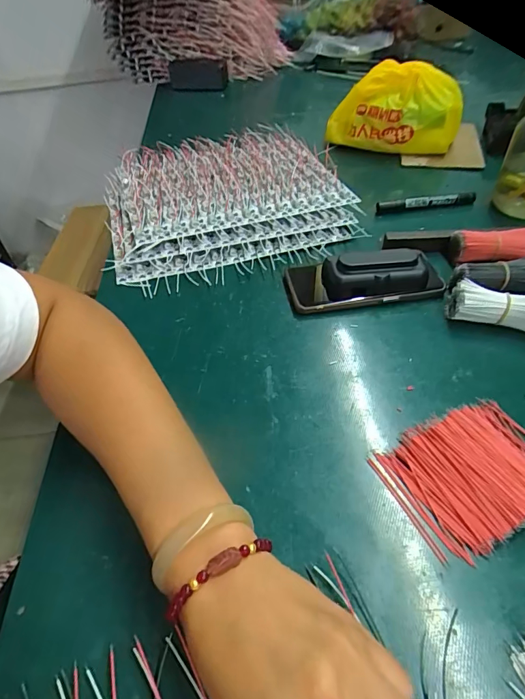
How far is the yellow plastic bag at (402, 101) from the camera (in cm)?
64.3
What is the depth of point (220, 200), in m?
0.57
